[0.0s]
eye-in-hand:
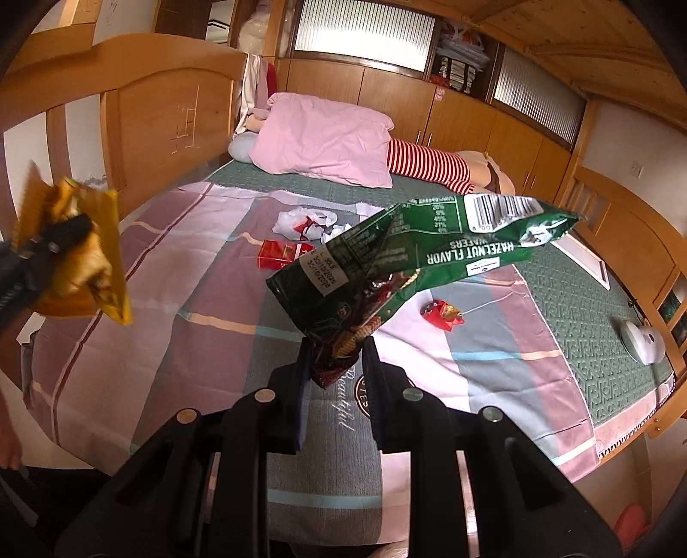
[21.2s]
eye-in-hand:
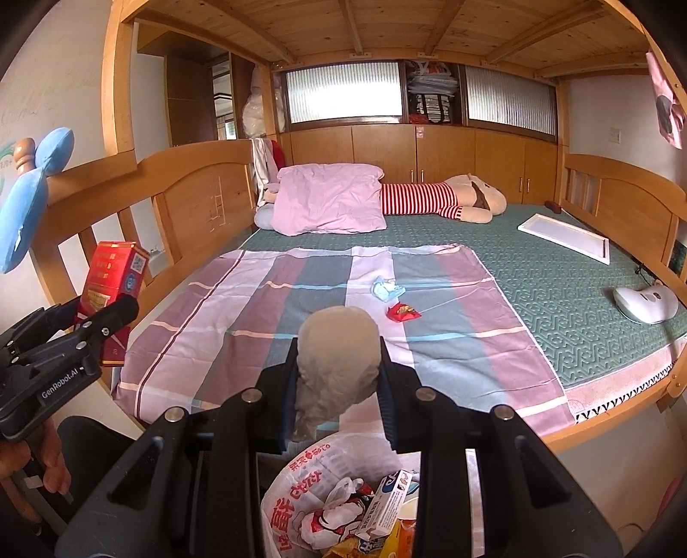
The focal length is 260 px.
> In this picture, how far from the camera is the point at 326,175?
122.0 centimetres
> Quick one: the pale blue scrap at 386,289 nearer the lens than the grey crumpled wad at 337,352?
Nope
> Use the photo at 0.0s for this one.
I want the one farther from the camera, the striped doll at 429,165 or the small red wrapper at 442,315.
The striped doll
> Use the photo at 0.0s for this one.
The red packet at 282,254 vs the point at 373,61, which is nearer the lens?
The red packet at 282,254
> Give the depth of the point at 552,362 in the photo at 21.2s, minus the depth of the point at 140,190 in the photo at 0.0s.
-9.2 centimetres
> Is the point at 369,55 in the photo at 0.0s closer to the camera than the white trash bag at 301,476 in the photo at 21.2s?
Nope
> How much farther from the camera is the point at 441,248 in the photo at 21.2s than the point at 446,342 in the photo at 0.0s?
50.1 centimetres
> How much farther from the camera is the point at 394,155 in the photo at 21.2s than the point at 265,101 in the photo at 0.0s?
50.0 centimetres
